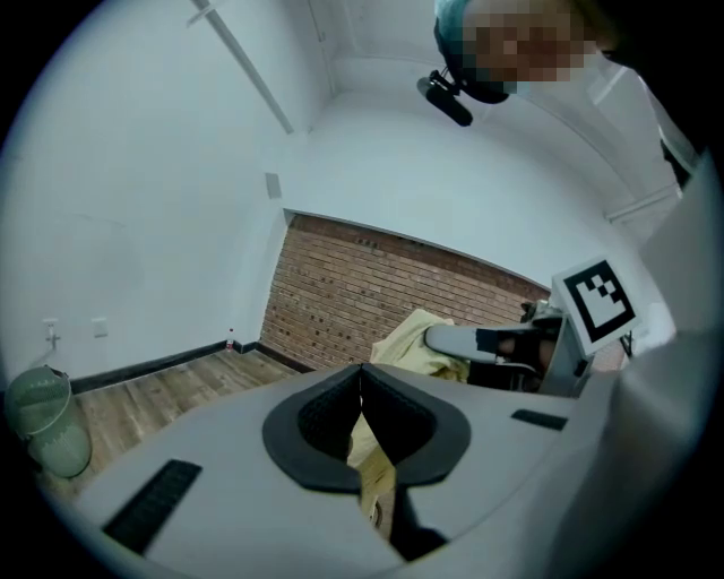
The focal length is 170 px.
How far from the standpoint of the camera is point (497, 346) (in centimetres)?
11.3

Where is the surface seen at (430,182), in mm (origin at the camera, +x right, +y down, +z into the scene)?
(548, -819, 1157)

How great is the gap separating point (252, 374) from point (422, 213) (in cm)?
179.4

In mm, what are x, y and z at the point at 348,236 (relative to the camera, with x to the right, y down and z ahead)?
(-94, -419, 1381)

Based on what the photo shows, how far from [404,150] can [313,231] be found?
1.043 m

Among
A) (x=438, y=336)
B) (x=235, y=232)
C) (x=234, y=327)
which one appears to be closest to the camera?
(x=438, y=336)

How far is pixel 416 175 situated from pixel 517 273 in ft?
3.640

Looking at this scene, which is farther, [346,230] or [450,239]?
[346,230]

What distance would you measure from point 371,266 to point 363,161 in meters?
0.893

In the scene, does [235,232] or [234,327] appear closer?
[235,232]

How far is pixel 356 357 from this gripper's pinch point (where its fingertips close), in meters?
1.347

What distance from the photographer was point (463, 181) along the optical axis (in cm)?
112.0

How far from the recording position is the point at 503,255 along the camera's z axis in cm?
107.6

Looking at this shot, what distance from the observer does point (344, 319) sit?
1369 mm

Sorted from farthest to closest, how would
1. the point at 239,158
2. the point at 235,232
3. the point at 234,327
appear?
1. the point at 234,327
2. the point at 235,232
3. the point at 239,158

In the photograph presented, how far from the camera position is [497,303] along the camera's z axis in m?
1.199

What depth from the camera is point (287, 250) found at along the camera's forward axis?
1.455 metres

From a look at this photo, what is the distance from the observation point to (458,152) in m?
1.120

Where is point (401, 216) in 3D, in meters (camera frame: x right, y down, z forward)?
(0.300, -0.522, 1.186)

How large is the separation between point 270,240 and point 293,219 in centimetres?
29.4

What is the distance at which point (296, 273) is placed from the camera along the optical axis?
4.712 feet

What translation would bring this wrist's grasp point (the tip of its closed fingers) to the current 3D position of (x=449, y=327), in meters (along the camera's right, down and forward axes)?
(0.078, -0.015, 0.041)

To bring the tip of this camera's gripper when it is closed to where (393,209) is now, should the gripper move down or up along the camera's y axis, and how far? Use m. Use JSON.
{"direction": "up", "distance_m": 0.631}

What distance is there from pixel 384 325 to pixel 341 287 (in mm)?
458

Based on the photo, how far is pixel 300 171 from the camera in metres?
1.303

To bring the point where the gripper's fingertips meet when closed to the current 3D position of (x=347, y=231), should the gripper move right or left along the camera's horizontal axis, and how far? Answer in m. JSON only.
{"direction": "left", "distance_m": 0.112}
